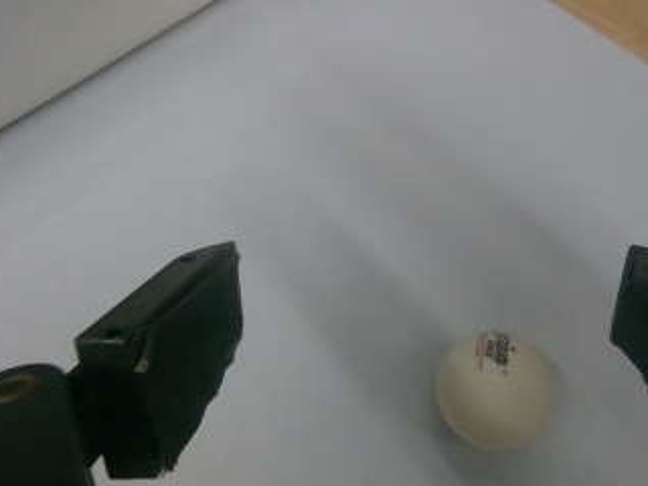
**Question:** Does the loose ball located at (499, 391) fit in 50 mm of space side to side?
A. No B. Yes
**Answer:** B

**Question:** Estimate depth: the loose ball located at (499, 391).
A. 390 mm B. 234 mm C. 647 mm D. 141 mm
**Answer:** D

